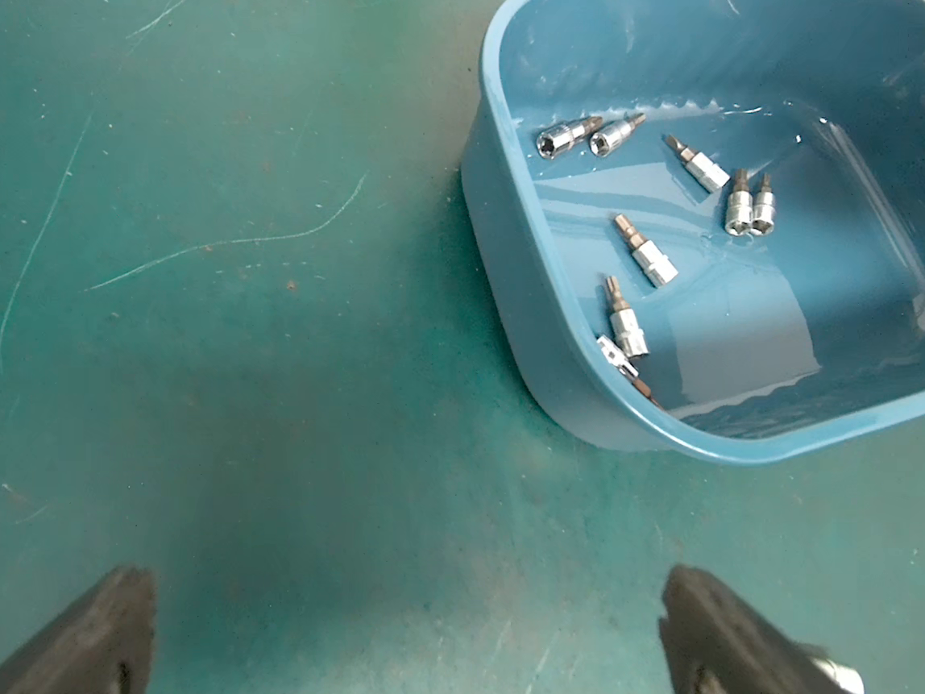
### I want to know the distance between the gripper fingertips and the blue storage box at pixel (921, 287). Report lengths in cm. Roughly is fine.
29

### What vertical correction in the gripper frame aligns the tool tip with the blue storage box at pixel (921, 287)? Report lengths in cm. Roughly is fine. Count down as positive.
2

